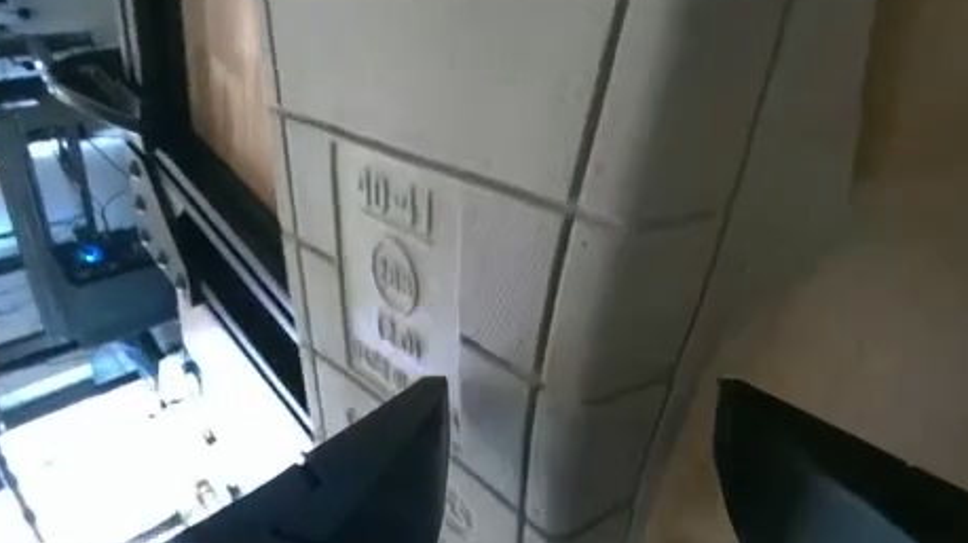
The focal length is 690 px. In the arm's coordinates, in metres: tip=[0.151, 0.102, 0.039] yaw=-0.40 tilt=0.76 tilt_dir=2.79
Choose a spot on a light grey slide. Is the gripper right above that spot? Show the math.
Light grey slide: pixel (535, 260)
Where the gripper would land: (583, 407)
Offset right in the image ≈ 0.000 m
Offset up in the image ≈ 0.027 m
Image right, in the arm's axes = (cos(yaw), sin(yaw)) = (cos(-0.40), sin(-0.40)) = (0.921, -0.389)
Image up, in the arm's axes = (-sin(yaw), cos(yaw)) = (0.389, 0.921)
Move = offset right × image right + offset up × image up = 0.000 × (0.921, -0.389) + 0.027 × (0.389, 0.921) = (0.011, 0.025) m
Goal = tip + move = (0.151, 0.102) + (0.011, 0.025) = (0.162, 0.127) m
Length of the move = √(0.011² + 0.025²) = 0.027 m
Lined up (within 0.02 m)? 0.027 ≥ 0.02, so no
